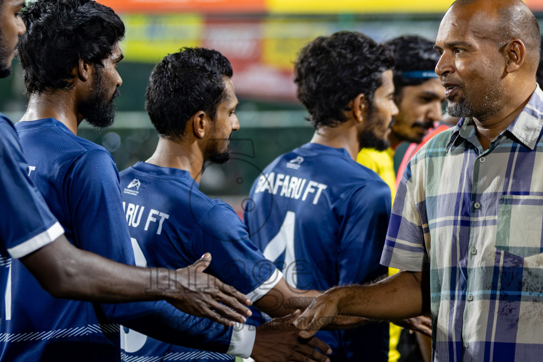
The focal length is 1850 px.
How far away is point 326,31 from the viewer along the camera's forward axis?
2662cm

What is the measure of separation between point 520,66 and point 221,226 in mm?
1303

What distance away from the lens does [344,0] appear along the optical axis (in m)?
27.0

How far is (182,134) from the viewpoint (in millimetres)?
6804

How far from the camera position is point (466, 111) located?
223 inches

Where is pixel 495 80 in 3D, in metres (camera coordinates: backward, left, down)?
(-5.57, -0.67, -0.30)

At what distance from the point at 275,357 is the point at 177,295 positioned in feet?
2.96

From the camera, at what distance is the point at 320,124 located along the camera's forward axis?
7964 millimetres

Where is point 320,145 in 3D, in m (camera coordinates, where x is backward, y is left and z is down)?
(-7.75, -0.20, -0.15)

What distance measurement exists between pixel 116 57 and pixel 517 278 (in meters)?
1.71

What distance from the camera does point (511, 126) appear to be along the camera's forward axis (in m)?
5.45

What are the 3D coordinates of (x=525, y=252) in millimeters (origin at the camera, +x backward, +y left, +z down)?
(-5278, -724, 205)

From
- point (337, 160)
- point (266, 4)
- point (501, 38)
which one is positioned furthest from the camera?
point (266, 4)

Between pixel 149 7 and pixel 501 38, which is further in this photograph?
pixel 149 7

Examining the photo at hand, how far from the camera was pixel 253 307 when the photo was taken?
698 cm

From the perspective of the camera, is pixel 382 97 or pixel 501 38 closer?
pixel 501 38

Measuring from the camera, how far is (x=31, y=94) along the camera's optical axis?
6108 millimetres

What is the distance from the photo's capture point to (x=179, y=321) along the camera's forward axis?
19.2 ft

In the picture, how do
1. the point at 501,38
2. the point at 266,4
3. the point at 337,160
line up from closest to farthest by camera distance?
the point at 501,38
the point at 337,160
the point at 266,4

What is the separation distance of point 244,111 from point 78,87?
24.0 metres

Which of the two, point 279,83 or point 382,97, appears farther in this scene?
point 279,83

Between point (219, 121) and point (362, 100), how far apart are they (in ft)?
3.84

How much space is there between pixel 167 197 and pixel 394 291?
93cm
